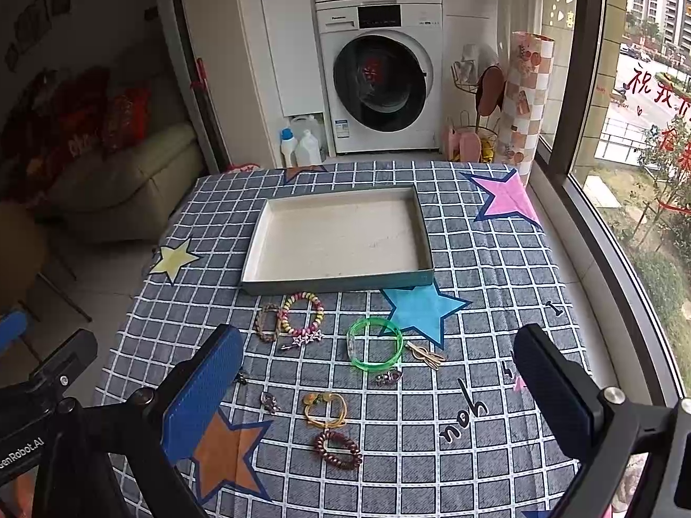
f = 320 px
Scanned at equal distance, which of the washing machine seen at 381,50 or the shallow tray seen at 337,240 would fill more pixels of a time-of-flight sensor's image?

the washing machine

At the same distance, could all of the washing machine seen at 381,50 be captured in a frame sized to just contain the shallow tray seen at 337,240?

no

